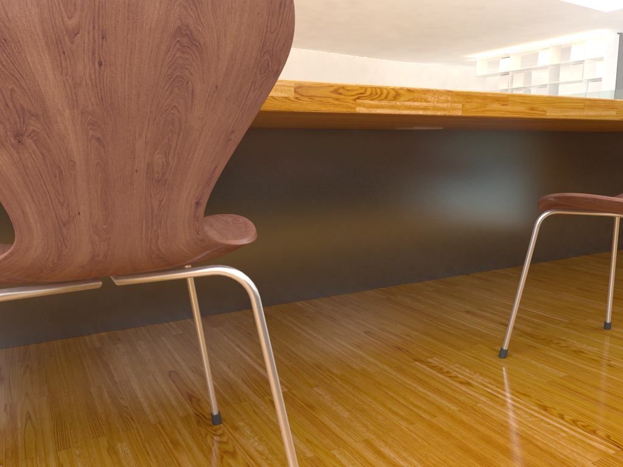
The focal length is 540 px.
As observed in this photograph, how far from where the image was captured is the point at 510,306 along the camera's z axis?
169 centimetres

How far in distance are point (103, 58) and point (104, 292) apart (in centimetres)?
110

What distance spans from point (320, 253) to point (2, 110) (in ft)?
4.46

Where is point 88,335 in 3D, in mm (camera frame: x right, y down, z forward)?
(-604, 276, 1460)

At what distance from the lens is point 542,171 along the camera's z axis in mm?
2253

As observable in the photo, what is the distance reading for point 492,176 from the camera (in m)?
2.11

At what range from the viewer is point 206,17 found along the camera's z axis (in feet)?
1.73

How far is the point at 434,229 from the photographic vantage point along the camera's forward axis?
79.1 inches

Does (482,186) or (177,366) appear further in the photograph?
(482,186)

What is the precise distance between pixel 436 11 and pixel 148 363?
8.02 m

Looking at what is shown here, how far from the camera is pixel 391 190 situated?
1.89m

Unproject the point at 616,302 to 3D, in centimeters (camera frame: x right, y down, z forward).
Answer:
(98, 22, 173)

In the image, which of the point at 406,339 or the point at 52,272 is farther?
the point at 406,339

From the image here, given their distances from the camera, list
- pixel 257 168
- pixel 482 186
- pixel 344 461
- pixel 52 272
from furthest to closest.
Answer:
pixel 482 186, pixel 257 168, pixel 344 461, pixel 52 272

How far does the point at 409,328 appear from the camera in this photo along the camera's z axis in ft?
4.91

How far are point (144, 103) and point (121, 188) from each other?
9 cm

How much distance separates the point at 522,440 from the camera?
0.93m

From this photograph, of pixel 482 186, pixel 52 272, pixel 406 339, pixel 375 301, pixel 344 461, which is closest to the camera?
pixel 52 272

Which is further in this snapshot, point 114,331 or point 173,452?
point 114,331

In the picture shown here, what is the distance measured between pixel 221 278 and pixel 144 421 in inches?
26.1

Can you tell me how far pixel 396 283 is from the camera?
1.96 meters

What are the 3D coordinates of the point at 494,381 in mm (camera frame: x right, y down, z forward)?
(393, 318, 1160)

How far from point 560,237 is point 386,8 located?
260 inches
